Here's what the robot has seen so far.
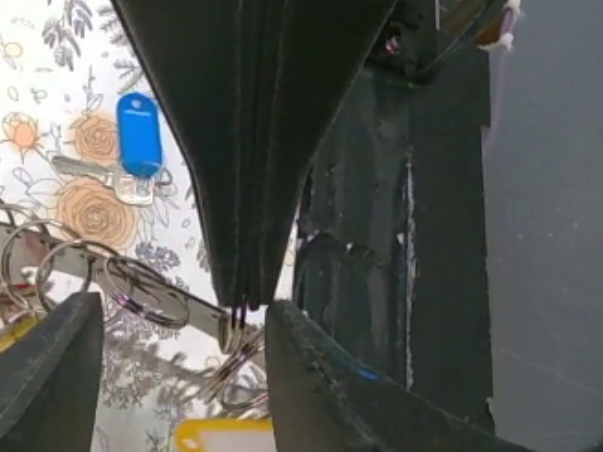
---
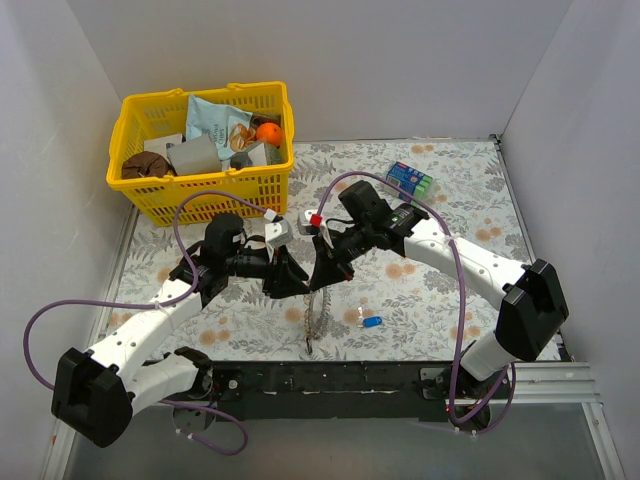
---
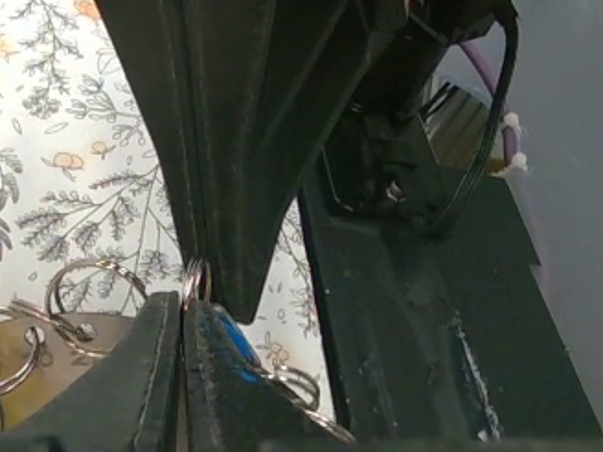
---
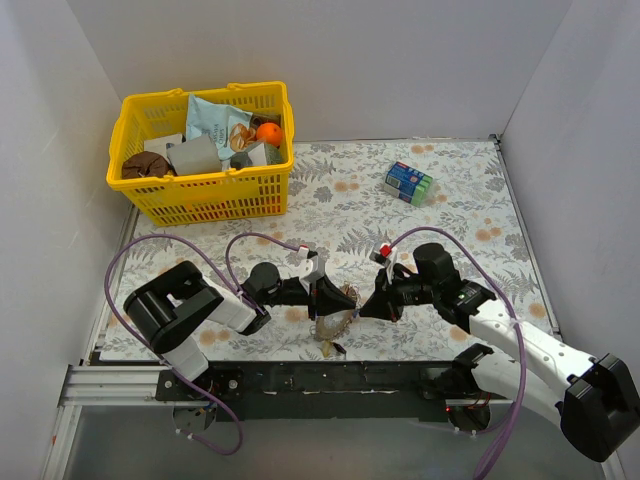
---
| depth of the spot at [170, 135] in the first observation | 14.9 inches. |
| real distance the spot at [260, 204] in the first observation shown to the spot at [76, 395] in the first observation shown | 1.7 inches. |
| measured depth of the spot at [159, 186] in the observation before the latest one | 13.1 inches. |
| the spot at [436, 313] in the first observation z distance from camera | 16.4 inches. |
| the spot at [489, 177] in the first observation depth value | 18.9 inches. |
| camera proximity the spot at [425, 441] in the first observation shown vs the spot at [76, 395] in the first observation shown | The spot at [425, 441] in the first observation shown. |
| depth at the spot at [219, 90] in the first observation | 4.1 inches. |
